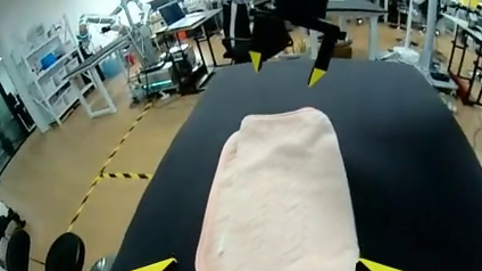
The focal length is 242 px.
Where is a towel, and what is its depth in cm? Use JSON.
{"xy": [283, 204], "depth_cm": 34.5}
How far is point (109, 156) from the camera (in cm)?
181.7
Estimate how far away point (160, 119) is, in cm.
206.6
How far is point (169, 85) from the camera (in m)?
2.27
